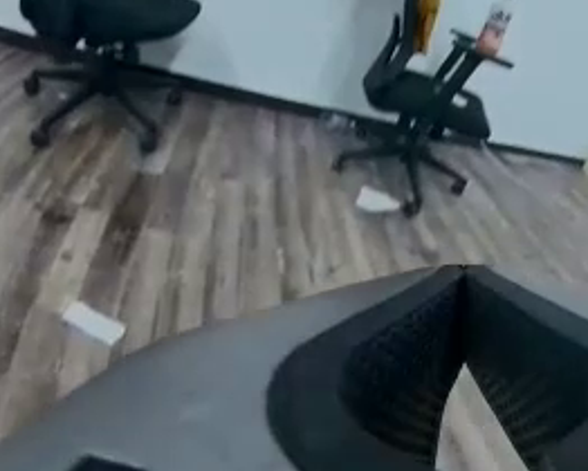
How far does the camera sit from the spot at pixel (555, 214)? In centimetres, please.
approx. 157.8 cm

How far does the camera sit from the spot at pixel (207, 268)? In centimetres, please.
approx. 105.4 cm

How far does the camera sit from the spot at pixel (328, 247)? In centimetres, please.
approx. 119.3 cm

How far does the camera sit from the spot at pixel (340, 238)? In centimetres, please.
approx. 123.0 cm

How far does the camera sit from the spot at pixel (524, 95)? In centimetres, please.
approx. 172.5 cm

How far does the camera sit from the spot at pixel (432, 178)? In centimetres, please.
approx. 164.3 cm

